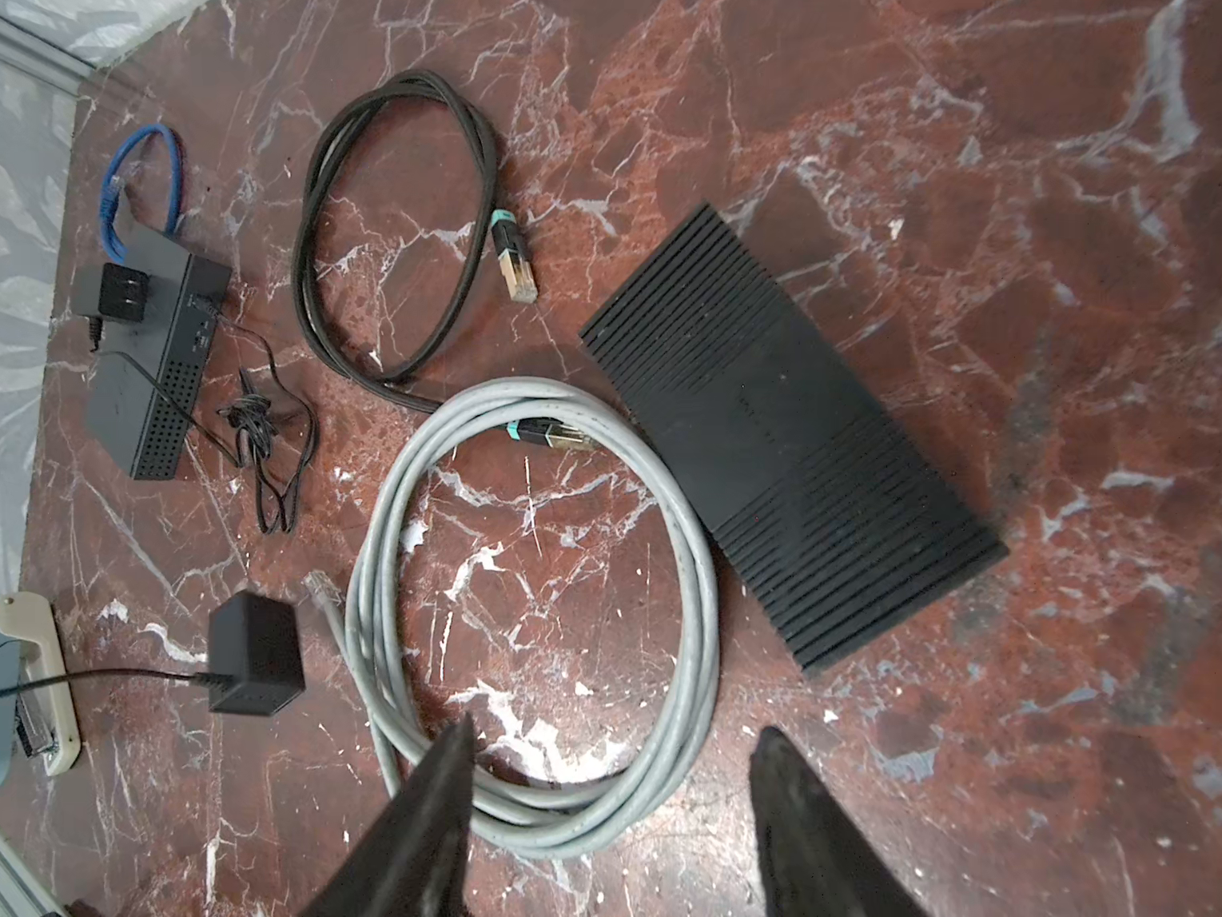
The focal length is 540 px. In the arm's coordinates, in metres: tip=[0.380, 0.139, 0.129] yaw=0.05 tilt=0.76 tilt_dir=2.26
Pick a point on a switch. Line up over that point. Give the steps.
Switch: pixel (786, 440)
Where the gripper would land: (760, 623)
Gap right in the image ≈ 0.017 m
Gap up in the image ≈ 0.060 m
Image right, in the arm's axes = (cos(yaw), sin(yaw)) = (cos(0.05), sin(0.05)) = (0.999, 0.050)
Image up, in the arm's axes = (-sin(yaw), cos(yaw)) = (-0.050, 0.999)
Move = gap right × image right + gap up × image up = 0.017 × (0.999, 0.050) + 0.060 × (-0.050, 0.999) = (0.014, 0.061) m
Target = tip + move = (0.380, 0.139) + (0.014, 0.061) = (0.394, 0.200) m
Distance to move = √(0.014² + 0.061²) = 0.063 m
Lined up before the move (within 0.02 m)? 0.063 ≥ 0.02, so no
